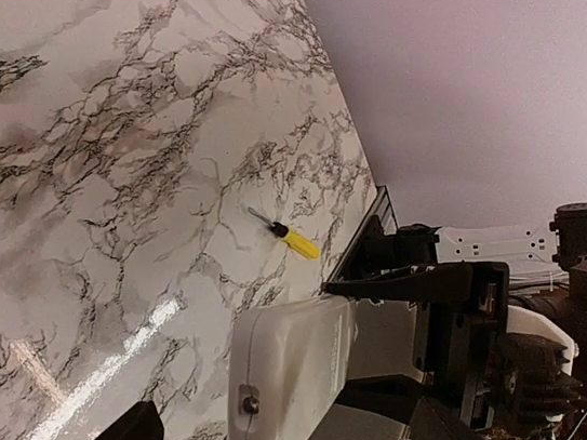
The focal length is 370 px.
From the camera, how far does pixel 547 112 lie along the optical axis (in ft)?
1.875

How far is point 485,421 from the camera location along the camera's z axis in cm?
16.8

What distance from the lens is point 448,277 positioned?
177 millimetres

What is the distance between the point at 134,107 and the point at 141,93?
17 mm

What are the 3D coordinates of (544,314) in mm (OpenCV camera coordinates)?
(166, 60, 196)

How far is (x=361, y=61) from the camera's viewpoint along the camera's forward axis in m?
0.691

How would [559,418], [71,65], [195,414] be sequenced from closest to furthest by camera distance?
[559,418], [71,65], [195,414]

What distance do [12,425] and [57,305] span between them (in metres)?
0.094

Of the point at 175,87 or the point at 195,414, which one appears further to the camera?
the point at 175,87

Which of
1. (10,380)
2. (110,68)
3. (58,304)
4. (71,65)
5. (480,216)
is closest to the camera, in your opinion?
(10,380)

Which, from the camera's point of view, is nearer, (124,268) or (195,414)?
(124,268)

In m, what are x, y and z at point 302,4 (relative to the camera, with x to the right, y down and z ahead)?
(0.019, -0.415, 0.622)

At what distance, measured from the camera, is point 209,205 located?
36.1 cm

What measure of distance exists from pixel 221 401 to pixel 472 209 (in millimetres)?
653

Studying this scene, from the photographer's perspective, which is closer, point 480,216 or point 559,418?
point 559,418

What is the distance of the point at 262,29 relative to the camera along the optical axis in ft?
1.614

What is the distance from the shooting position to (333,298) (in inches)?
6.75

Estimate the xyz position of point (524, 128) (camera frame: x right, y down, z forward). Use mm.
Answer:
(456, -184, 608)

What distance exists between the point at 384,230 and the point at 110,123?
603mm

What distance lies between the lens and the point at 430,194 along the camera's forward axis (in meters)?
0.766

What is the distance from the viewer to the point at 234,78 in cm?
42.2

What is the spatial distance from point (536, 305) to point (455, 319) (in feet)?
0.246

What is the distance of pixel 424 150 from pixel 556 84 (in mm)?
313
